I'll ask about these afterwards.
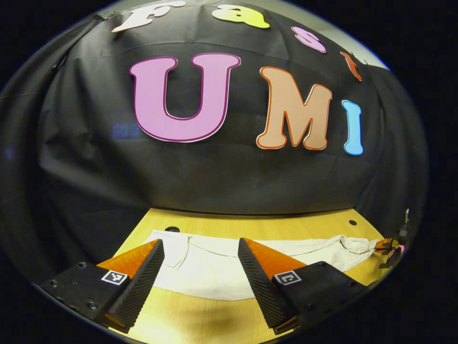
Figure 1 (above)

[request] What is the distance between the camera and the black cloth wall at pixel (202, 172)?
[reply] Approximately 0.471 m
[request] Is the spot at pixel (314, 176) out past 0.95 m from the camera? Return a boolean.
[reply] False
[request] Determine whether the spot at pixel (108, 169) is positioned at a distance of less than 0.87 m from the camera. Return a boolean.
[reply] True
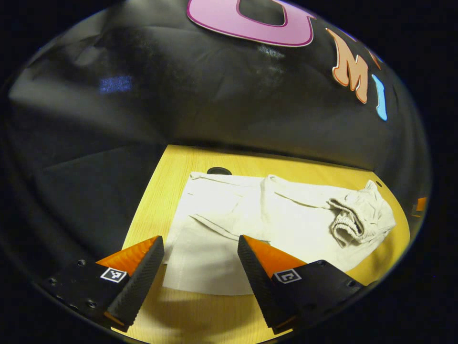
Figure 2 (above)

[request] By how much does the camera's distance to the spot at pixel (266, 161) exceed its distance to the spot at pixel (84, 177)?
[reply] Approximately 0.184 m
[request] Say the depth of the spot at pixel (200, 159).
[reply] Approximately 0.353 m
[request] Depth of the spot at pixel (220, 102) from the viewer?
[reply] Approximately 0.297 m
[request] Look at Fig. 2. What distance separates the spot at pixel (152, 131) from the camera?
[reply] Approximately 0.312 m
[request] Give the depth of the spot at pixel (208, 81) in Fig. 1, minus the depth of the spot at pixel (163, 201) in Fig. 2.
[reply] 0.105 m
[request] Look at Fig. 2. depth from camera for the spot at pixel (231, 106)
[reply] Approximately 0.308 m
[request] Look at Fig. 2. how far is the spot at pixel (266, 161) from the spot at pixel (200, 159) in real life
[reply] Approximately 0.179 m
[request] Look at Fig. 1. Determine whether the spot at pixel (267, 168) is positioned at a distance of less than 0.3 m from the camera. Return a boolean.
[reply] False
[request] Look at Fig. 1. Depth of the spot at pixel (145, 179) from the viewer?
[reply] Approximately 0.459 m
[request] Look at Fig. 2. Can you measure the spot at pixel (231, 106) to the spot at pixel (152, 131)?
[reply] Approximately 0.193 m
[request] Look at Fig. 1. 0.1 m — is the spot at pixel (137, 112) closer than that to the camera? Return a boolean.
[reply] False
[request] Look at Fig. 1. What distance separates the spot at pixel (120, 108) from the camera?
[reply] Approximately 0.336 m
